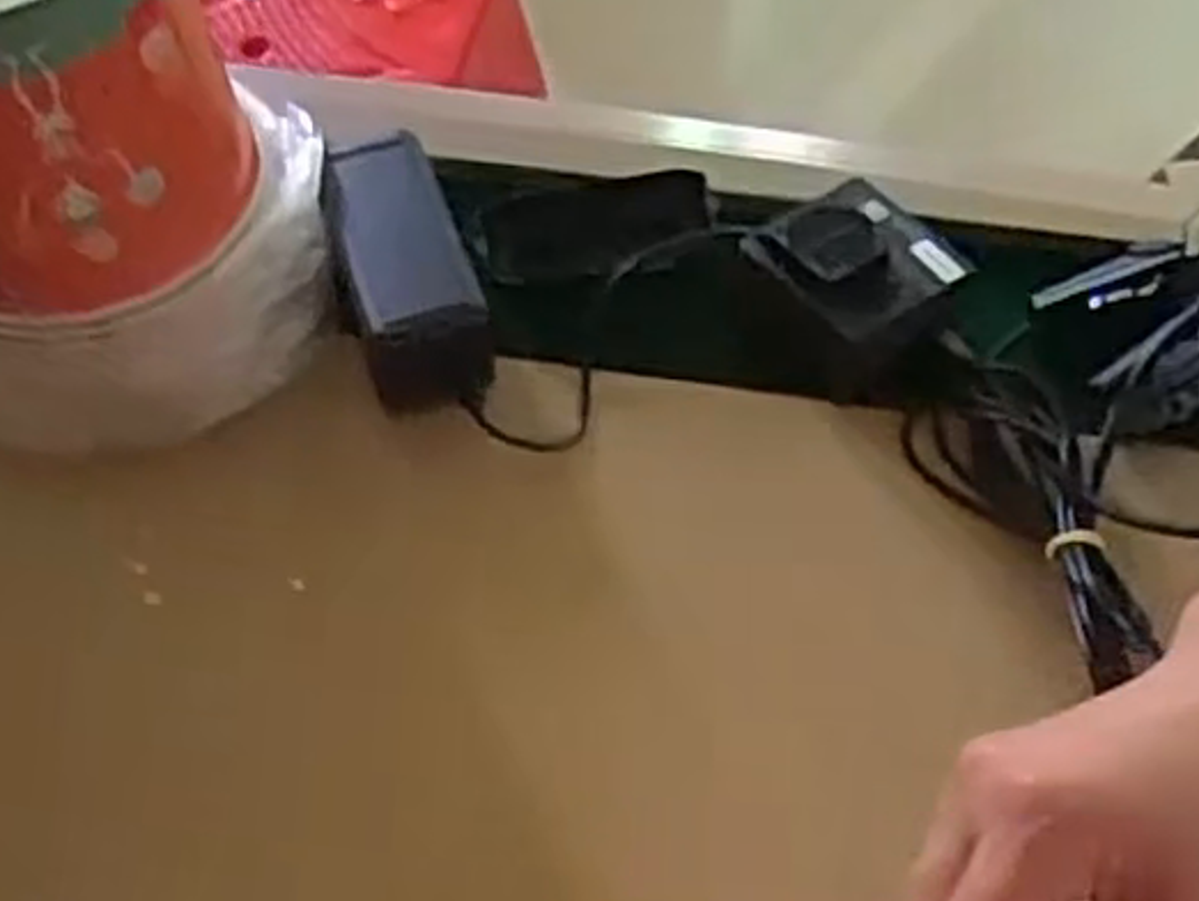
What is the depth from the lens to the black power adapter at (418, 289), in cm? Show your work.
Edges: (364, 143), (452, 404)
Actual size across the view ≈ 12.4 cm
Size in the image = √((452 − 364)² + (404 − 143)²) = 275 px
Focal length ≈ 1510 px
Distance = focal length × actual size / size in the image = 1510 × 12.4 / 275 = 68.1 cm
